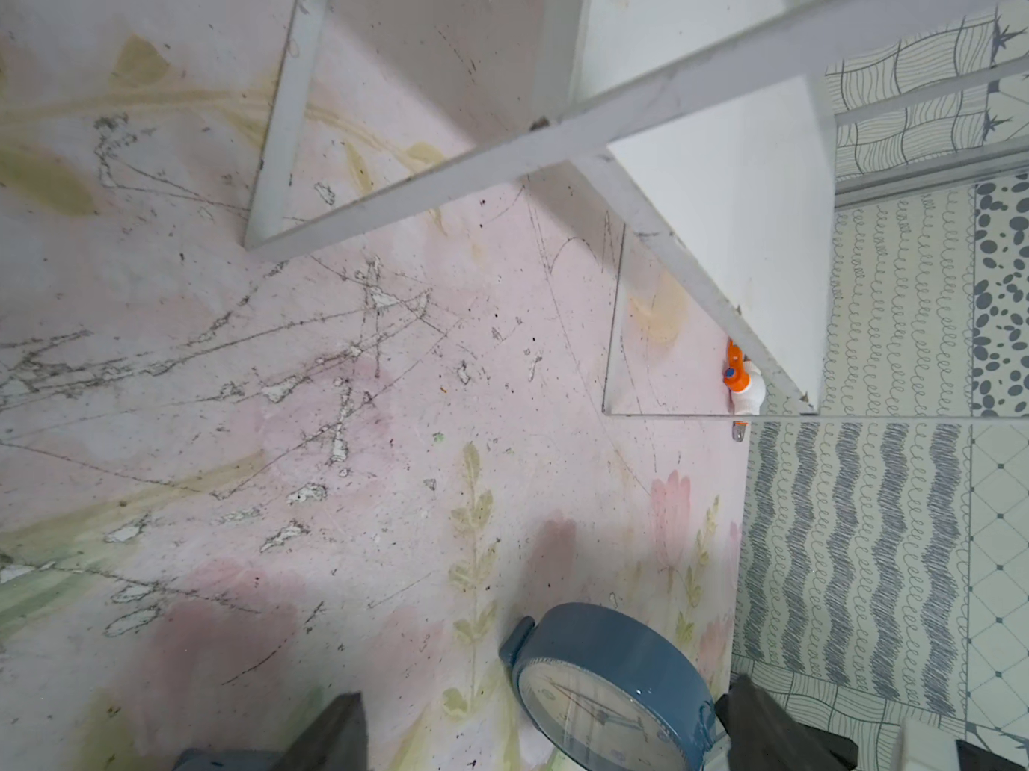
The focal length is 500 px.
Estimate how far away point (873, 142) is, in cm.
72.3
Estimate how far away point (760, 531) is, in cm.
79.8
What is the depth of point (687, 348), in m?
0.560
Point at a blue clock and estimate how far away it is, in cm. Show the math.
Pixel: (578, 670)
Edge pixels: (514, 629), (704, 756)
Span in pixels = sqrt((704 - 514)**2 + (756 - 629)**2) = 229 px
Physical span ~ 13.2 cm
Depth = focal length * physical span / span in pixels = 500 * 13.2 / 229 = 28.8 cm
